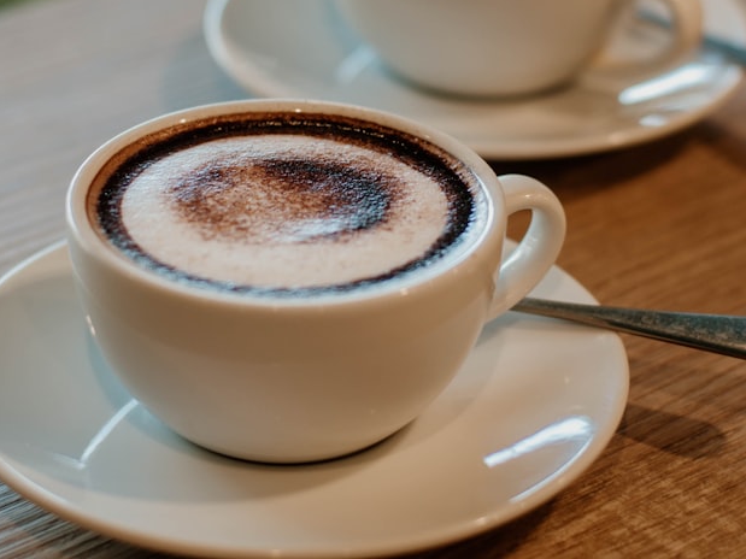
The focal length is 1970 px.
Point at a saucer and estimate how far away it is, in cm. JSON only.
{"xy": [561, 123], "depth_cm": 60.5}
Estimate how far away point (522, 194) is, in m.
0.455
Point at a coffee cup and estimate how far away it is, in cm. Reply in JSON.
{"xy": [295, 269], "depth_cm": 41.8}
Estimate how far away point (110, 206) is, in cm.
43.7
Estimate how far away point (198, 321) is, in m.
0.406
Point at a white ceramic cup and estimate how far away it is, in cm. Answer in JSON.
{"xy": [306, 339], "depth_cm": 40.5}
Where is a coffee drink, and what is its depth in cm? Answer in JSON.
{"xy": [283, 202], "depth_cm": 44.1}
